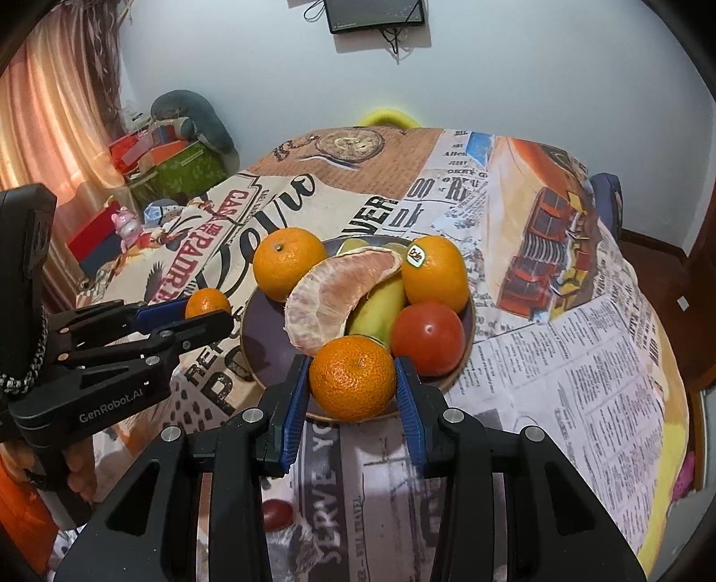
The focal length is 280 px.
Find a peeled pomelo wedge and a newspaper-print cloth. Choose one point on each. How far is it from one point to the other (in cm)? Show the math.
Peeled pomelo wedge: pixel (319, 305), depth ~ 18.3 cm
Newspaper-print cloth: pixel (570, 354), depth ~ 17.1 cm
Offset in the image plane ~ 20.7 cm
Depth offset = 18.3 - 17.1 = 1.2 cm
Distance = sqrt(offset in the image plane**2 + depth offset**2) = sqrt(20.7**2 + 1.2**2) = 20.7 cm
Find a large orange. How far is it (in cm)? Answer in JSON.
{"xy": [351, 374], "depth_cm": 10.6}
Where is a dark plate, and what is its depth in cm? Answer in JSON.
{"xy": [269, 352], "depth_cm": 21.4}
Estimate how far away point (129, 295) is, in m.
0.305
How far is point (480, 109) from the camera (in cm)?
90.2
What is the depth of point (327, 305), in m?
0.185
